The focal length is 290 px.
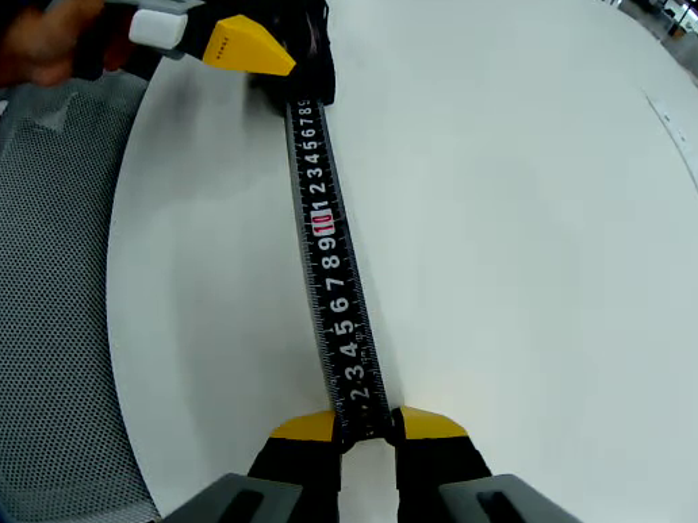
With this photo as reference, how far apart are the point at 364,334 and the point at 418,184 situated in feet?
0.281

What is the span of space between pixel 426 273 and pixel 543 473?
13.9 cm

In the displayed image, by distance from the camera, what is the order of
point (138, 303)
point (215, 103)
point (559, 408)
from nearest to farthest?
point (559, 408)
point (138, 303)
point (215, 103)

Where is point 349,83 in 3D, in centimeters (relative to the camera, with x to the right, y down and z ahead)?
(-0.2, -12.6, 17.4)

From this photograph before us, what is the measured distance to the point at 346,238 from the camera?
4.96 inches

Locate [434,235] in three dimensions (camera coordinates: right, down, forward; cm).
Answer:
(4.3, -1.3, 14.0)

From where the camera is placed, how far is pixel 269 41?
4.29 inches

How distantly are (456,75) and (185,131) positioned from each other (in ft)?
0.692

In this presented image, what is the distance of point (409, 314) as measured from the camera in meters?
0.132

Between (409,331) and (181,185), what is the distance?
172 millimetres

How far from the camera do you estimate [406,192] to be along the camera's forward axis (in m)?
0.148

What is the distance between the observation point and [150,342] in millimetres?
144

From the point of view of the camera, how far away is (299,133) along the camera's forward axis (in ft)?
0.468

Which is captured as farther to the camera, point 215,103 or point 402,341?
point 215,103

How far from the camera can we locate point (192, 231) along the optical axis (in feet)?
0.517

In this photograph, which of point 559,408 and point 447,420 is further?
point 559,408

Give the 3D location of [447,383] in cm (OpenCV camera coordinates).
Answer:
(4.6, 5.8, 12.2)

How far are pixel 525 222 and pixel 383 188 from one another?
0.082 meters

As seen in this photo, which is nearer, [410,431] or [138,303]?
[410,431]

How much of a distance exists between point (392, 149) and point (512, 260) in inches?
3.58

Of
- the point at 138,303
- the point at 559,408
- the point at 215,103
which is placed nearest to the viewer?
the point at 559,408

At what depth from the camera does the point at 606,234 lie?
0.128 metres

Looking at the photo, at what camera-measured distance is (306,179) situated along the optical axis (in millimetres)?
135
